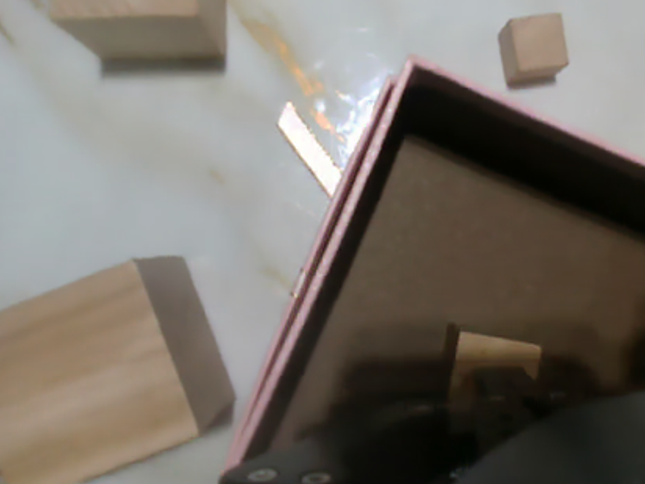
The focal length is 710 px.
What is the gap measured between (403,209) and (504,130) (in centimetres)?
6.3

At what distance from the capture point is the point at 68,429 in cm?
22.5

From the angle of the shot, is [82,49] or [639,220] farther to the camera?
[82,49]

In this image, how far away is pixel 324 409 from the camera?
0.894 feet

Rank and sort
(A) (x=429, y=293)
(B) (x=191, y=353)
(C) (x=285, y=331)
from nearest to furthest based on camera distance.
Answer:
(C) (x=285, y=331), (B) (x=191, y=353), (A) (x=429, y=293)

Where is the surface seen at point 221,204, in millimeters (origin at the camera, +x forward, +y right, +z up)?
(280, -39, 15)

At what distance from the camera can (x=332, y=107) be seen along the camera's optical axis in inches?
10.95

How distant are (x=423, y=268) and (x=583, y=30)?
0.374 feet

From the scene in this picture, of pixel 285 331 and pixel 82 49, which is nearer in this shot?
pixel 285 331

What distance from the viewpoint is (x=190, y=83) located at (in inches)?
11.07

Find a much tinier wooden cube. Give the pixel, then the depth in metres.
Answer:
[533, 46], 0.253 metres

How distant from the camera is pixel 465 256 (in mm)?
269

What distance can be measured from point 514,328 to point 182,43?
162mm

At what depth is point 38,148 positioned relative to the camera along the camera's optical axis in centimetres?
28.4

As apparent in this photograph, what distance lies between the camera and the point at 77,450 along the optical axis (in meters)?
0.23

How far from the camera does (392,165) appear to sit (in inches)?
10.62

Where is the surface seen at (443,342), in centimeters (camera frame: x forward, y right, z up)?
(26.9, 4.7, -3.9)
